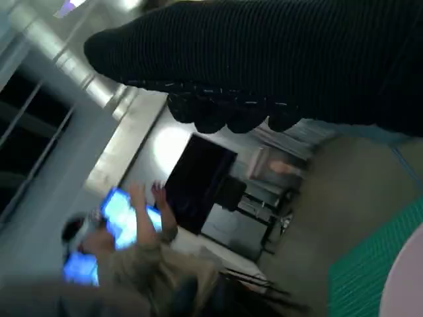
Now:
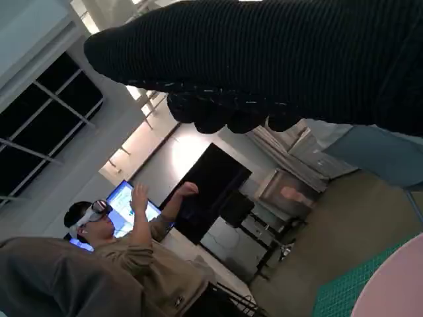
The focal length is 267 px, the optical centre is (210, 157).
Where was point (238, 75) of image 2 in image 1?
on the gripper
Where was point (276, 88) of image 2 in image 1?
on the gripper
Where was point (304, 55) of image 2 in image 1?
on the gripper
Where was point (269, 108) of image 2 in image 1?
on the gripper
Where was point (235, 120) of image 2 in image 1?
on the gripper
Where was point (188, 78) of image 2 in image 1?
on the gripper
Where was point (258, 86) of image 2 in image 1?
on the gripper
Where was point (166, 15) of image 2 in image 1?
on the gripper
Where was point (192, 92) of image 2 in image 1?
on the gripper
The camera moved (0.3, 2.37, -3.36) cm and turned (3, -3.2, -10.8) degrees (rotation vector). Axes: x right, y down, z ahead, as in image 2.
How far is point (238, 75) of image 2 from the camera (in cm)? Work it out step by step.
Match in image 1: it moves with the camera, so can't triangulate
Depth ≈ 6.5 cm
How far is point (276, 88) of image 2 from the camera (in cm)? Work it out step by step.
Match in image 1: it moves with the camera, so can't triangulate
Depth ≈ 6.3 cm
